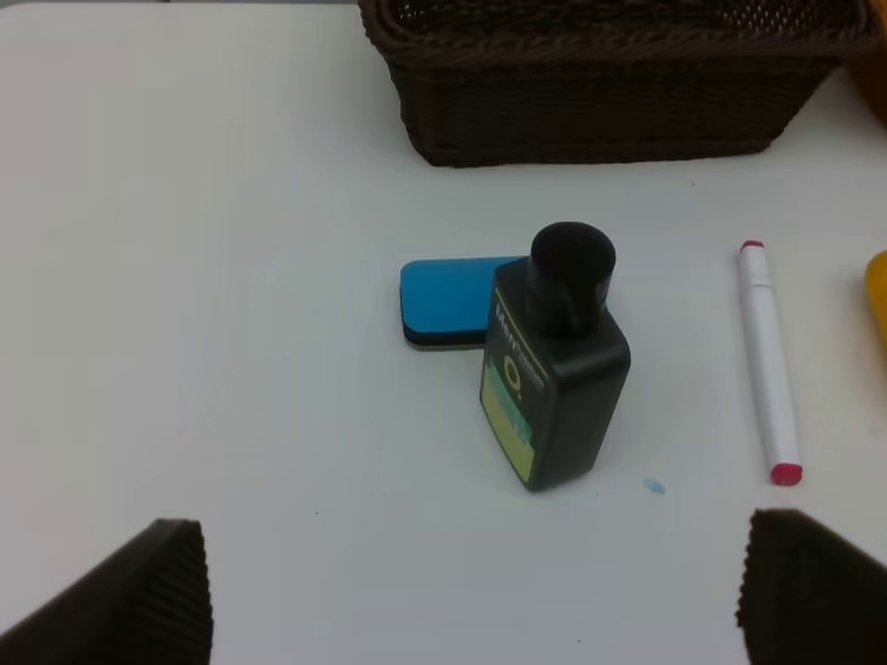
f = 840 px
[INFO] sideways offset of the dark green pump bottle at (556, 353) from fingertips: right 0.039 metres
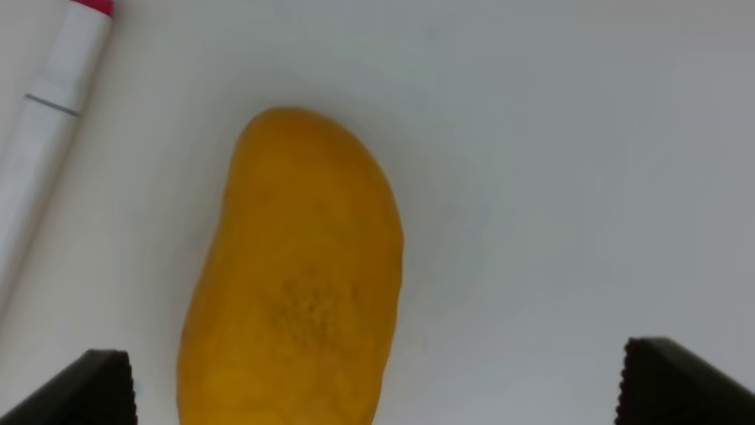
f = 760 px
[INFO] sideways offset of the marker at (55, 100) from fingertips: left 0.094 metres
